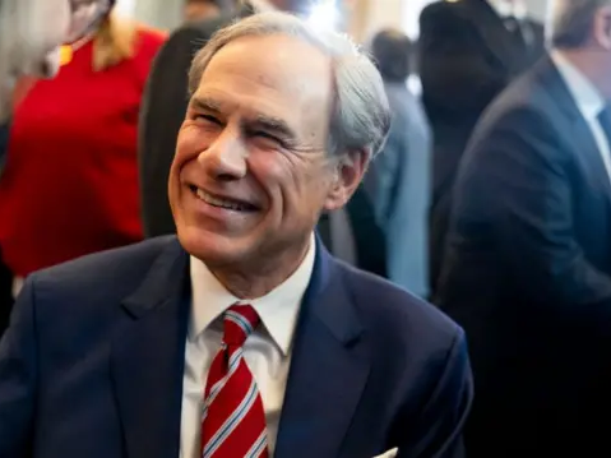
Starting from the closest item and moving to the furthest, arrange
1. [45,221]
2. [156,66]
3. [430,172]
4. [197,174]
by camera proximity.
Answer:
[197,174]
[156,66]
[45,221]
[430,172]

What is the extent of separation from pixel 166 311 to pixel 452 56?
147 cm

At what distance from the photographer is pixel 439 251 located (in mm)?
2714

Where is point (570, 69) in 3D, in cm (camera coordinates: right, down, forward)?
(52, -31, 204)

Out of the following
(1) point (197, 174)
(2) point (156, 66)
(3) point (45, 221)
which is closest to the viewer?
(1) point (197, 174)

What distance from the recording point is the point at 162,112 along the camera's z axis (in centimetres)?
192

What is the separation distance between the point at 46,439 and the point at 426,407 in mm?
516

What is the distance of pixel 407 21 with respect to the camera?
5601 mm

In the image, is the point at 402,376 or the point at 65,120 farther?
the point at 65,120

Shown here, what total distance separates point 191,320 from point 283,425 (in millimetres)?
205

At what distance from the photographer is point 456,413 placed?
147cm

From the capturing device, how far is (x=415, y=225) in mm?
3548

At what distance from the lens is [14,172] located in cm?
237

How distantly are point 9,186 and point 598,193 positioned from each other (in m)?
1.32

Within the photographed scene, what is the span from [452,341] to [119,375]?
470mm

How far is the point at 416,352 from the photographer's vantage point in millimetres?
1440

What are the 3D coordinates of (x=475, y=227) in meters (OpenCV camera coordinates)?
(0.34, 0.00, 2.05)

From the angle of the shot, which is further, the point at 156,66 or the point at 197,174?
the point at 156,66

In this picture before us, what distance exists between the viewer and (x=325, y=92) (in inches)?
56.2

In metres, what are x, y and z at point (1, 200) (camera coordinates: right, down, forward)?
(-0.71, -0.07, 2.42)

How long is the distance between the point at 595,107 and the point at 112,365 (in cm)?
113

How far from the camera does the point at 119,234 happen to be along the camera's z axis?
2.35m

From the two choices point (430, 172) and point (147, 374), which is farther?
point (430, 172)
